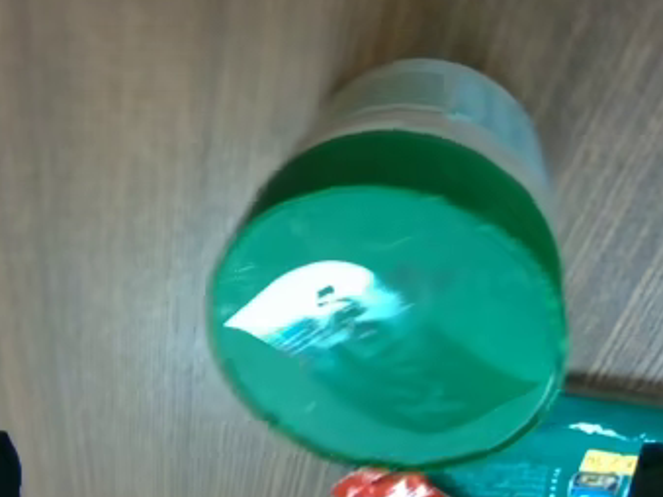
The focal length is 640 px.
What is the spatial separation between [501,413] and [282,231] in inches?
1.98

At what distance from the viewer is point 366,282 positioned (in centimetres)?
10.6

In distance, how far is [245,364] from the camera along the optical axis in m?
0.118

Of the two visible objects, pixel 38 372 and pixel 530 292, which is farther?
pixel 38 372

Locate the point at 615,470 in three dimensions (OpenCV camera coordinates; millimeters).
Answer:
(93, 73, 209)

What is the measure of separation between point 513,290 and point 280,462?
189 millimetres

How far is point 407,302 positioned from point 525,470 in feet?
0.460

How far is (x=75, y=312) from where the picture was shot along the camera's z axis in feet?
0.814

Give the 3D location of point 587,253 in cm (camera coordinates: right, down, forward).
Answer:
(7.6, 0.1, 18.7)

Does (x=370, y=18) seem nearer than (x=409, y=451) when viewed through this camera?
No

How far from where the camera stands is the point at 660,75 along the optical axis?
15.9cm

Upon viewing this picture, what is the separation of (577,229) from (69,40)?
0.162m

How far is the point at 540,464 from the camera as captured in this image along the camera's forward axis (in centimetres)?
21.3

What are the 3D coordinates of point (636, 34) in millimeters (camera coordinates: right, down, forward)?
(75, -53, 156)

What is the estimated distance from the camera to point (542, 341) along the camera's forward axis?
0.346 feet

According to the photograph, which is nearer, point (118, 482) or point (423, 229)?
point (423, 229)

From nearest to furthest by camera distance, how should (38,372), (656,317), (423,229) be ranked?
1. (423,229)
2. (656,317)
3. (38,372)

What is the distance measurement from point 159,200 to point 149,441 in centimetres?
12.2

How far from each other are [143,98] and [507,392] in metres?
0.142

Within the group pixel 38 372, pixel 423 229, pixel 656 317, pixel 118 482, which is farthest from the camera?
pixel 118 482

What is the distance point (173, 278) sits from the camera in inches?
8.98

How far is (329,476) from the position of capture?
0.858 ft

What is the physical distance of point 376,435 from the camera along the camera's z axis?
0.119 metres
